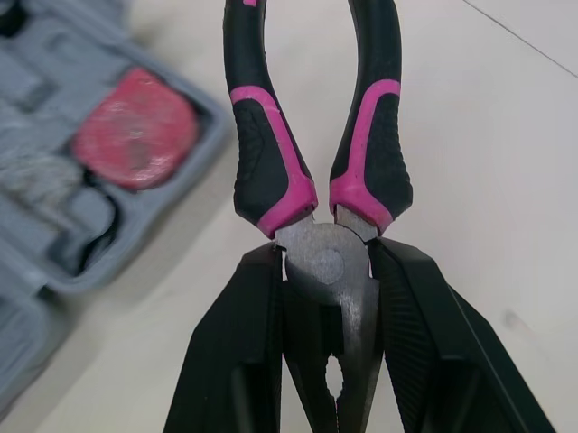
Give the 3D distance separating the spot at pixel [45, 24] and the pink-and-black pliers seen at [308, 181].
around 233 millimetres
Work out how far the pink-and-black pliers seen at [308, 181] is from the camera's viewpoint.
around 85 millimetres
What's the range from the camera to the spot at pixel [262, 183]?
around 85 millimetres
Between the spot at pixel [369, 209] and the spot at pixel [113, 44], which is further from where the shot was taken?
the spot at pixel [113, 44]
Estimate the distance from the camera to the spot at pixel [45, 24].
around 217 millimetres
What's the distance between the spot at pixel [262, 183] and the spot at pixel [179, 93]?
around 138 millimetres
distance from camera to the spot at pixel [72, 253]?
around 181 millimetres
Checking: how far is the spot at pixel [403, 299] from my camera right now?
around 69 millimetres
